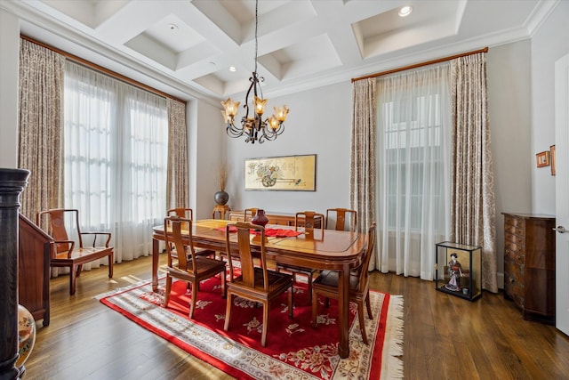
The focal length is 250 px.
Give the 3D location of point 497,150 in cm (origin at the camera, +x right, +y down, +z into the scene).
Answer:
(271, -50, 314)

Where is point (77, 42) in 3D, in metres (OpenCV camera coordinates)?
(-2.64, -1.88, 3.15)

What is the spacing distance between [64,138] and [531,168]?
6035 millimetres

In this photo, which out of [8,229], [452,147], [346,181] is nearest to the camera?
[8,229]

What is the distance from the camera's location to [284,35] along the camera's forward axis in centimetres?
312

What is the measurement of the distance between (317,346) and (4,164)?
12.0 feet

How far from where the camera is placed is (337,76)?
4141mm

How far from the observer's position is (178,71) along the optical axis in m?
4.07

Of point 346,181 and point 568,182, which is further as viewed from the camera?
point 346,181

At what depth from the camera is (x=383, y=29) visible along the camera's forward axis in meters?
3.45

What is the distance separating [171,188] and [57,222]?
1886mm

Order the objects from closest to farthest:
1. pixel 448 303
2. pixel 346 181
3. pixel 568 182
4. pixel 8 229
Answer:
1. pixel 8 229
2. pixel 568 182
3. pixel 448 303
4. pixel 346 181

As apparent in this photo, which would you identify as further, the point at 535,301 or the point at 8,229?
the point at 535,301

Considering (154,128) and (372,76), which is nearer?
(372,76)

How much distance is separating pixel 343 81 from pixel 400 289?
3.29 meters

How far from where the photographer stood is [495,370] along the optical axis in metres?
1.75

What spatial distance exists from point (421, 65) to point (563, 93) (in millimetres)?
1721

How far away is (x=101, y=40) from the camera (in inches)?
128

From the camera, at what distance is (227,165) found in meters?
5.54

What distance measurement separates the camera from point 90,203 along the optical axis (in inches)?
147

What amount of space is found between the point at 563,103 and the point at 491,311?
2089 mm

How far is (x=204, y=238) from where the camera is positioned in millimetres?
2527

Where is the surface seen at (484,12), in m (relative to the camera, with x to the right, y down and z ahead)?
(2.21, -1.95, 2.72)
